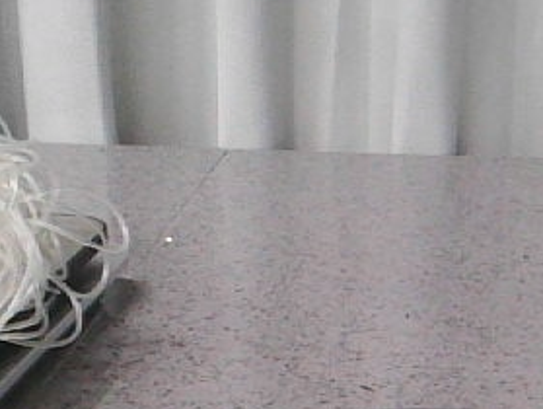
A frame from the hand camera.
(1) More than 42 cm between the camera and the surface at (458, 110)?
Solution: Yes
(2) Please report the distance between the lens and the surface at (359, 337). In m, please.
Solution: About 0.407 m.
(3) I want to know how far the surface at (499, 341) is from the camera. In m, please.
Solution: Looks like 0.402 m.
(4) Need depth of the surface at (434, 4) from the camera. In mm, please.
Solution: Maybe 669 mm.
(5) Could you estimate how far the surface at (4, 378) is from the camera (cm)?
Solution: About 33.6 cm.
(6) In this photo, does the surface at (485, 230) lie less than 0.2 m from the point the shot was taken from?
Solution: No
